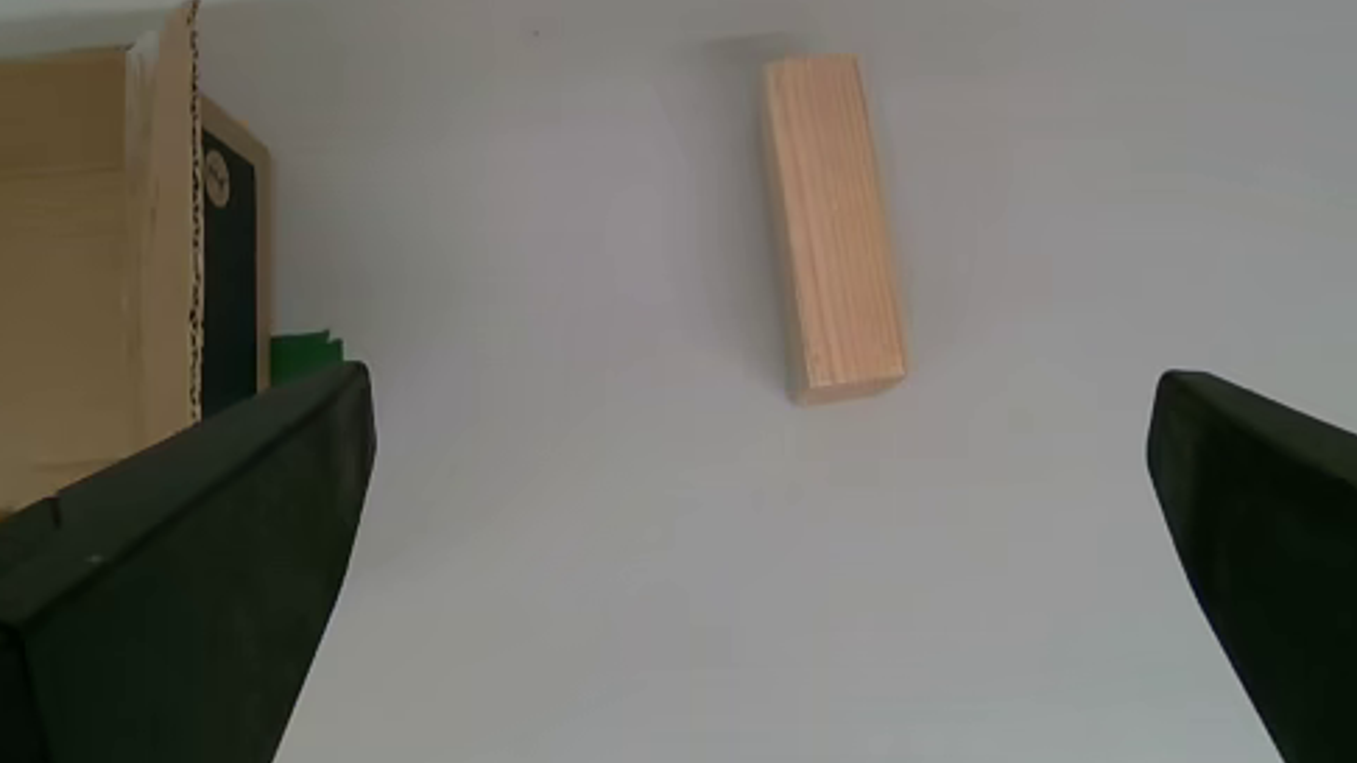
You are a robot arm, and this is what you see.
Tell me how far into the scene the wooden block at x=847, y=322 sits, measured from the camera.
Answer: 38.3 centimetres
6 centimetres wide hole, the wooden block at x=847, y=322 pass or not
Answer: yes
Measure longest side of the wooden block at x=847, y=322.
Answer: 12.6 centimetres
